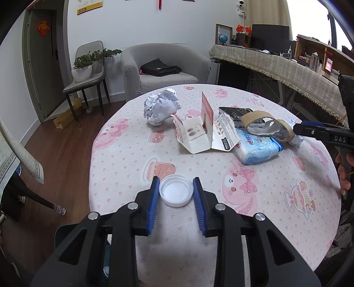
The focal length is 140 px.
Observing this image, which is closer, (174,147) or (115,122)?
(174,147)

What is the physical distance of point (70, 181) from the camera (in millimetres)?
677

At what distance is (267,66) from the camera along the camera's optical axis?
2.334 feet

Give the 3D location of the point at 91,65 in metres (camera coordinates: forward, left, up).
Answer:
(0.946, 0.811, 0.773)

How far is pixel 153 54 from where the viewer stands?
1176 millimetres

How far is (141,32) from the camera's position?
105.4cm

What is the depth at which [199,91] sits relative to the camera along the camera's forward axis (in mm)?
332

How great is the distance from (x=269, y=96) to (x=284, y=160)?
1475 mm

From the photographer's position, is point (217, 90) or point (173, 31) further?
point (173, 31)

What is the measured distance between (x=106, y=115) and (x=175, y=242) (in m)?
1.44

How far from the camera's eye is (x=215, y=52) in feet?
4.29

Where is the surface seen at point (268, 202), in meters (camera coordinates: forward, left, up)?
(0.111, -0.098, -0.060)

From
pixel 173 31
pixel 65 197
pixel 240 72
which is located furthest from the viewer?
pixel 240 72

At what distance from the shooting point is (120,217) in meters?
0.06

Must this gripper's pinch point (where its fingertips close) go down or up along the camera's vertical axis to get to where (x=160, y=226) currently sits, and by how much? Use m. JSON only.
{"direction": "down", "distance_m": 0.033}

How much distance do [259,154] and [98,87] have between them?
1.27 m

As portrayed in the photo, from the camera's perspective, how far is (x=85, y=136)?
102.4 cm

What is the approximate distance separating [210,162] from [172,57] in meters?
1.36

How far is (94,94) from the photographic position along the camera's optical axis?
1386 mm

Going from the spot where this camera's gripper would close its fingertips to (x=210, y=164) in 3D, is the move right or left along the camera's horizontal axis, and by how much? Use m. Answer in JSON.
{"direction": "right", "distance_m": 0.041}

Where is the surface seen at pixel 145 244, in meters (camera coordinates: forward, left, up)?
(0.087, 0.025, -0.080)

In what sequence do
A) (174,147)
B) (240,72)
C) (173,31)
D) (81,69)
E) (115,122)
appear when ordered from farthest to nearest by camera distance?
(240,72)
(173,31)
(81,69)
(115,122)
(174,147)

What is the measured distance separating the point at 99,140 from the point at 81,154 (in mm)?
915

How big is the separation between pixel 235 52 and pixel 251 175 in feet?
4.51

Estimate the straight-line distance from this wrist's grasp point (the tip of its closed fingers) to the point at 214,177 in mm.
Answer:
42

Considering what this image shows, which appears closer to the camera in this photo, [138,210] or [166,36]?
[138,210]

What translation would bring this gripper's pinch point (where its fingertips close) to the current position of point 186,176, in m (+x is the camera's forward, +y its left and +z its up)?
(0.010, -0.012, 0.003)
